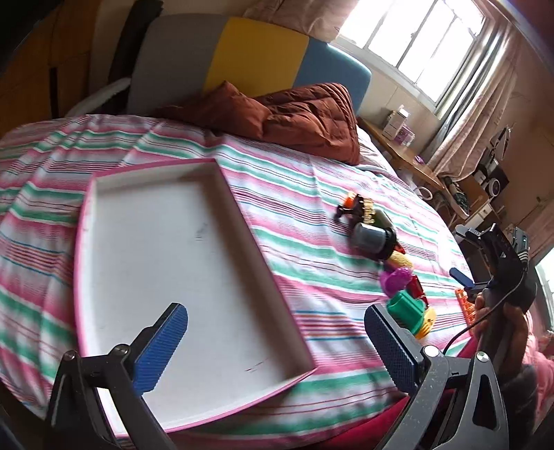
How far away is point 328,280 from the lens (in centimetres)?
26.5

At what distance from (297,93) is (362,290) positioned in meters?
0.614

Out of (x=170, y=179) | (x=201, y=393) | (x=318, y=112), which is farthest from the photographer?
(x=318, y=112)

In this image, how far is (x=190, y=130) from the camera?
367 mm

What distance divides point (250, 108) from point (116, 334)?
432 mm

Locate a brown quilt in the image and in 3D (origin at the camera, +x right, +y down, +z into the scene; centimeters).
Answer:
(305, 118), at (7.0, -29.2, 43.8)

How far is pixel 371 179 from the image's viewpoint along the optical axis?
533 mm

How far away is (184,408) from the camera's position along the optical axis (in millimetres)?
124

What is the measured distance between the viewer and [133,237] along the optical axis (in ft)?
0.651

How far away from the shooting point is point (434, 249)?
1.519ft

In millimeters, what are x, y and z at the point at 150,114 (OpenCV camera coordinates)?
(-300, -306, 377)

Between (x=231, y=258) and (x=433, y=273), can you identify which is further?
(x=433, y=273)

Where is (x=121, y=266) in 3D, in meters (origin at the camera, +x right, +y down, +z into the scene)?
(-0.157, 0.024, 0.176)

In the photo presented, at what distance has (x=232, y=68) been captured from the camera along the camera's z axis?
0.652m

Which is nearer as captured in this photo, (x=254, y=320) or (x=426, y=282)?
(x=254, y=320)

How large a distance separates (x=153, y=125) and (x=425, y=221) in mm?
769

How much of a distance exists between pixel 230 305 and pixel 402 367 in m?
0.164

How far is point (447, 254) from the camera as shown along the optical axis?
439 mm
